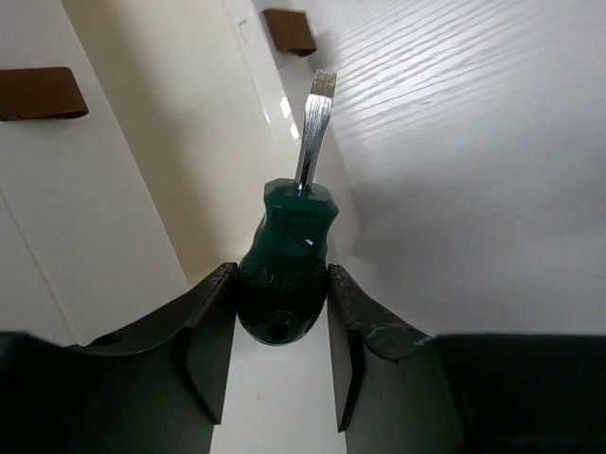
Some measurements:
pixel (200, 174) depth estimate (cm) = 27.9
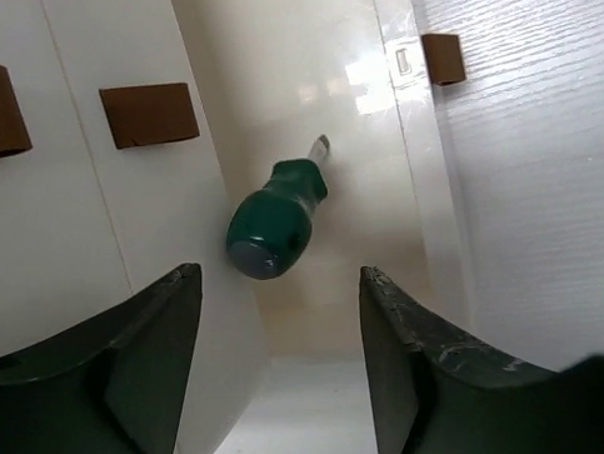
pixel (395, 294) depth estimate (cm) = 11.8
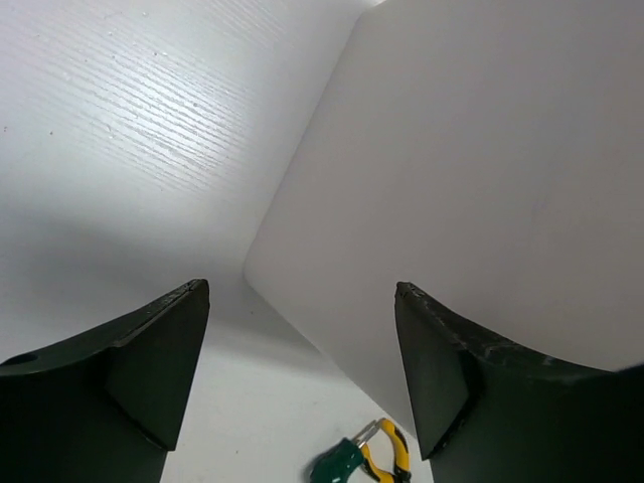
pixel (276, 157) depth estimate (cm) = 33.2
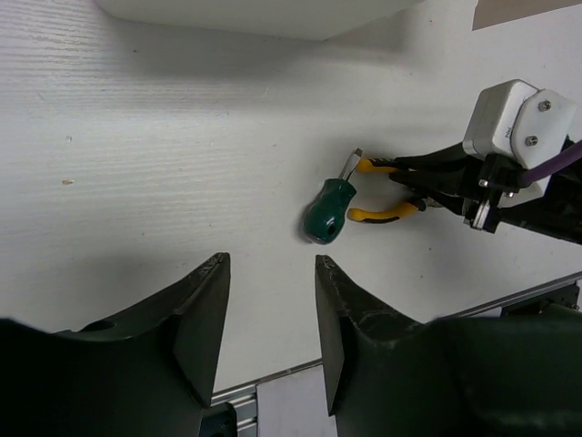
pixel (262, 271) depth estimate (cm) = 32.6
